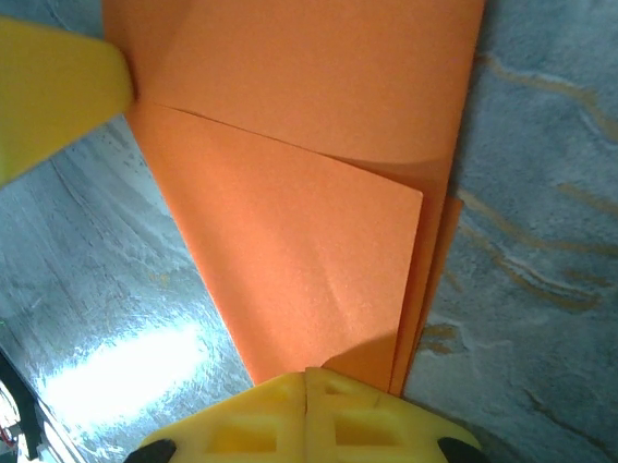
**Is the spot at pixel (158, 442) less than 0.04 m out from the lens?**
no

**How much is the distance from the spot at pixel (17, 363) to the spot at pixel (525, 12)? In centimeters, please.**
About 36.3 cm.

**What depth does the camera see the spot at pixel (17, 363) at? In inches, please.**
The depth is 11.8 in.

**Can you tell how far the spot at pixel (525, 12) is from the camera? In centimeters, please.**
The depth is 5.1 cm.

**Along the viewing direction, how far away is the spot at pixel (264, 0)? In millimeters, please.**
I'd estimate 73 mm.

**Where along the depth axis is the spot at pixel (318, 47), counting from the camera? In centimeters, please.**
Roughly 6.9 cm.

